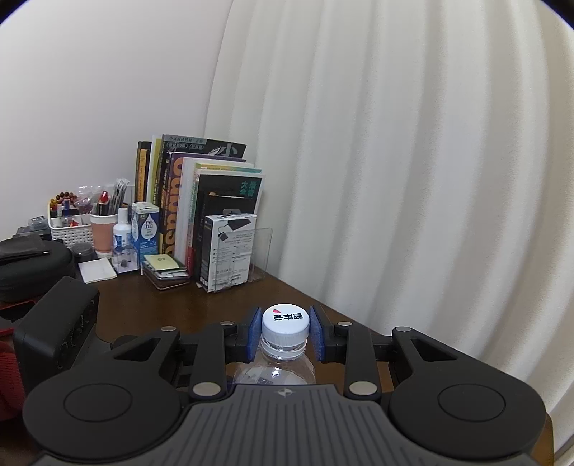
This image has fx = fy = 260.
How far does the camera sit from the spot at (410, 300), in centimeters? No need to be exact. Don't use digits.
Forty-seven centimetres

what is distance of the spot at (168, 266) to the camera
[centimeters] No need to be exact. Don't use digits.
Fifty-two centimetres

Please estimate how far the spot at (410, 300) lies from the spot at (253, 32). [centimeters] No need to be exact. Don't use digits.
Eighty-four centimetres

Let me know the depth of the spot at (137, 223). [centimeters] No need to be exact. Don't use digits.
Fifty-one centimetres

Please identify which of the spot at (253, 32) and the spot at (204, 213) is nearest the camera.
The spot at (204, 213)

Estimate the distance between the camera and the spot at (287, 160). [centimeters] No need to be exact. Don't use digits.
Sixty-one centimetres

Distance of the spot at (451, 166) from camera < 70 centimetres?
Yes

